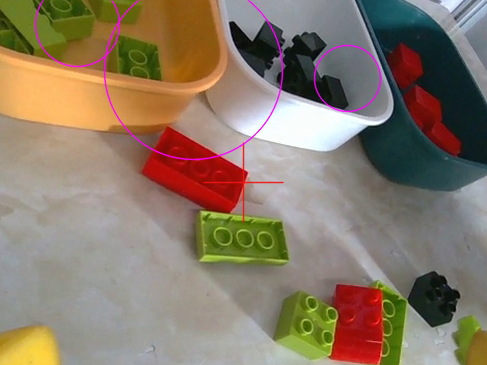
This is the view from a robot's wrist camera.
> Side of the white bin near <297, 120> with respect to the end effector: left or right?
right
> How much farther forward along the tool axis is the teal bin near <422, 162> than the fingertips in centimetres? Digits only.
27.8
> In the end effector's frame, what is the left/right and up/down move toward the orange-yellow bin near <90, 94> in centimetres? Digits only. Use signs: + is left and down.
9.5, -2.6
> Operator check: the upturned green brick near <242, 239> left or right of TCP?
left
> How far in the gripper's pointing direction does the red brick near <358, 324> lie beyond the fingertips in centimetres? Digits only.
13.8
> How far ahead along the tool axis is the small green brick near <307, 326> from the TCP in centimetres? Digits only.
12.5
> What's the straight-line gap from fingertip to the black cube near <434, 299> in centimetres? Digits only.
27.3
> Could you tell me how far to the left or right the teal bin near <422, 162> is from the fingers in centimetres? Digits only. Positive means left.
-14.4
